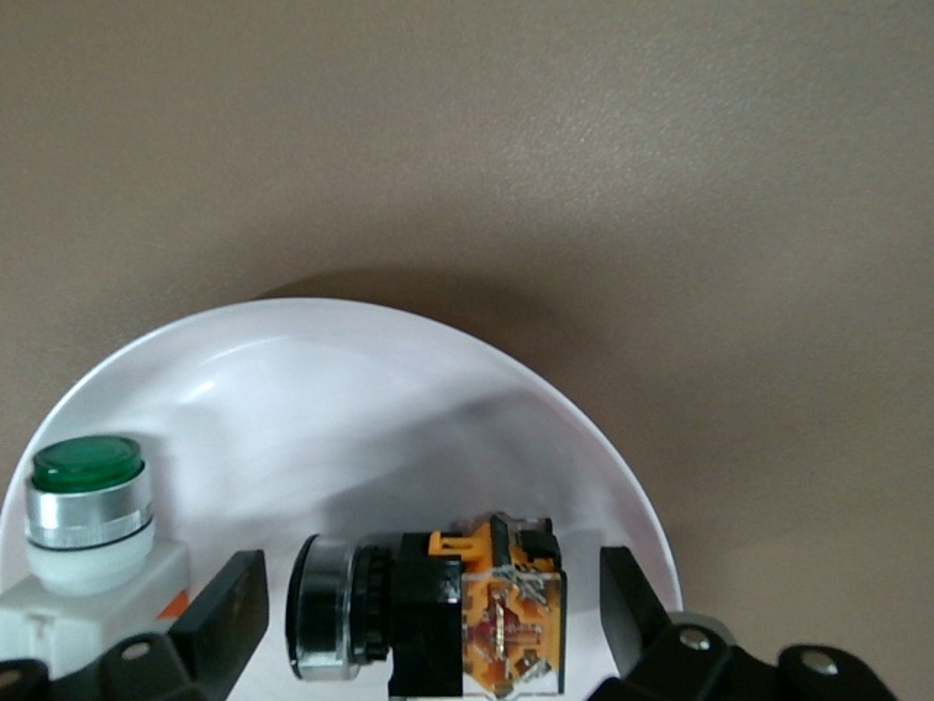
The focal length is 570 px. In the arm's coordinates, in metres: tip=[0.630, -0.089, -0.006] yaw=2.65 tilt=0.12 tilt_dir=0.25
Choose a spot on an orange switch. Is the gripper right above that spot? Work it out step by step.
Orange switch: at (438, 614)
Where the gripper would land: (433, 558)
Gap right in the image ~ 0.006 m
Gap up in the image ~ 0.002 m
Image right, in the arm's axes = (cos(yaw), sin(yaw)) = (cos(2.65), sin(2.65)) = (-0.882, 0.472)
Image up, in the arm's axes = (-sin(yaw), cos(yaw)) = (-0.472, -0.882)
Move = gap right * image right + gap up * image up = 0.006 * (-0.882, 0.472) + 0.002 * (-0.472, -0.882) = (-0.006, 0.001) m
New position = tip + move = (0.630, -0.089) + (-0.006, 0.001) = (0.624, -0.088) m
Length of the move = sqrt((-0.006)**2 + 0.001**2) = 0.006 m
Lined up (within 0.02 m)? 0.006 < 0.02, so yes
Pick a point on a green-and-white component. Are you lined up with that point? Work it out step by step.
Green-and-white component: at (88, 504)
Where the gripper would land: (433, 558)
Gap right in the image ~ -0.079 m
Gap up in the image ~ 0.029 m
Image right, in the arm's axes = (cos(yaw), sin(yaw)) = (cos(2.65), sin(2.65)) = (-0.882, 0.472)
Image up, in the arm's axes = (-sin(yaw), cos(yaw)) = (-0.472, -0.882)
Move = gap right * image right + gap up * image up = -0.079 * (-0.882, 0.472) + 0.029 * (-0.472, -0.882) = (0.056, -0.063) m
New position = tip + move = (0.630, -0.089) + (0.056, -0.063) = (0.686, -0.152) m
Length of the move = sqrt(0.056**2 + (-0.063)**2) = 0.084 m
Lined up (within 0.02 m)? 0.084 >= 0.02, so no
